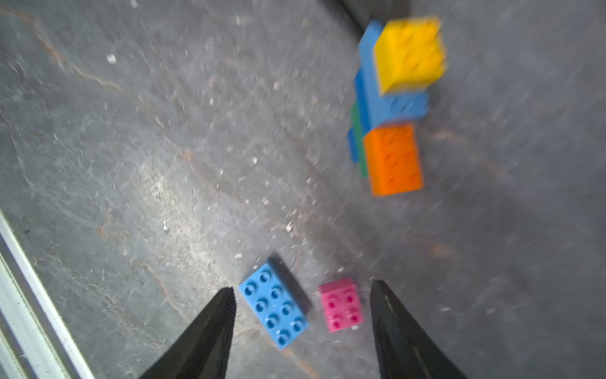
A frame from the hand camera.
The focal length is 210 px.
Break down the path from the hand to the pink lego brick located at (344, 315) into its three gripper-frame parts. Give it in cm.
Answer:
Right by 4.0 centimeters; down by 9.2 centimeters; forward by 5.7 centimeters.
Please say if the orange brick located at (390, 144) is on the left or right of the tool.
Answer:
Right.
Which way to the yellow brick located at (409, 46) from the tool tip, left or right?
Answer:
Right.
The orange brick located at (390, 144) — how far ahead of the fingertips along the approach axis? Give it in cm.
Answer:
9.2 centimeters.
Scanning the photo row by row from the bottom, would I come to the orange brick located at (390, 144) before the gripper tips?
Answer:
No.
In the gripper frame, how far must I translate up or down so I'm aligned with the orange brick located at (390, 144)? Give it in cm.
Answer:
Up by 4.2 centimeters.
